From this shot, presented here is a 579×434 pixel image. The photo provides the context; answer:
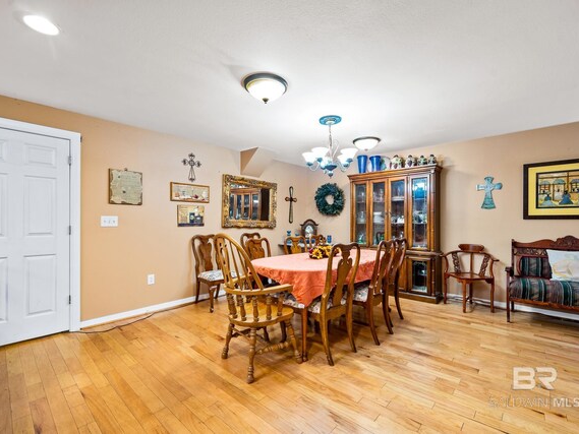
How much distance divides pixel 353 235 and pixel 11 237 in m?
4.29

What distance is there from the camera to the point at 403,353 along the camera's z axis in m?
2.39

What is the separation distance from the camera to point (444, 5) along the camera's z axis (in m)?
1.48

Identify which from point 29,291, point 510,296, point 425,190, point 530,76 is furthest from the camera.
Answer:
point 425,190

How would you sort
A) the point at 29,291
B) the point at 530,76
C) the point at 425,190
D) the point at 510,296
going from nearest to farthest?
the point at 530,76, the point at 29,291, the point at 510,296, the point at 425,190

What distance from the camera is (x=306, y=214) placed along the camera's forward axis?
18.8ft

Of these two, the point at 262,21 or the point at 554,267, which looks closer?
the point at 262,21

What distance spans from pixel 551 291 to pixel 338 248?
256 centimetres

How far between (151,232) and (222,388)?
89.8 inches

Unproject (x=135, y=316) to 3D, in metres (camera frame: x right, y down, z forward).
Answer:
(-1.84, 1.20, 3.28)

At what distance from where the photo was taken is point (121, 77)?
87.8 inches

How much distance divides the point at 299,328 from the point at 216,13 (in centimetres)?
277

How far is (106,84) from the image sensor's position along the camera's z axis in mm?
2339

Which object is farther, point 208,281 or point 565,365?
point 208,281

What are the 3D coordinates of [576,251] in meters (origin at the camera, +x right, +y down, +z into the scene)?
(3.30, 0.40, 3.16)

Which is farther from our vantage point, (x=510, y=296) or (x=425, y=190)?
(x=425, y=190)

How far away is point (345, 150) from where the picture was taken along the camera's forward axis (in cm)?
302

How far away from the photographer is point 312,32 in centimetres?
168

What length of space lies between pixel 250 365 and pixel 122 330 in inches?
67.8

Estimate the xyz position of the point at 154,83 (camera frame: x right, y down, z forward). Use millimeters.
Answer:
(-1152, -1134, 2332)

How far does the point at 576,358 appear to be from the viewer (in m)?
2.32

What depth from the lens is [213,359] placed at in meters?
2.29

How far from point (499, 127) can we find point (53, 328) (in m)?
5.48
